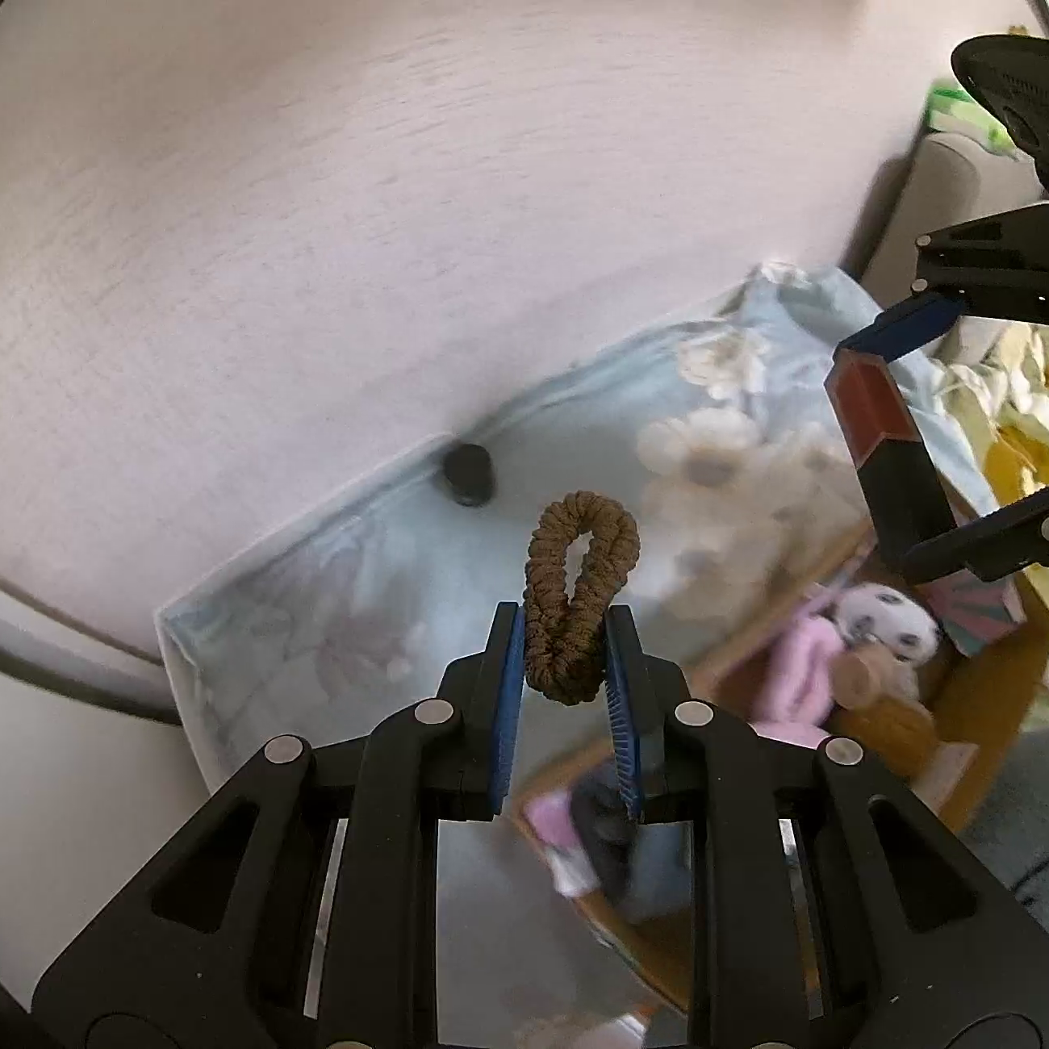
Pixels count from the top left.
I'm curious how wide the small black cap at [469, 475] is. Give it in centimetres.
4.4 cm.
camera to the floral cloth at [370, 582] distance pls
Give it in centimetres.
32.7 cm.
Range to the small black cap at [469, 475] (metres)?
0.342 m.
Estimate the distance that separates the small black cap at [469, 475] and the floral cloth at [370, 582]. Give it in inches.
4.0 in.
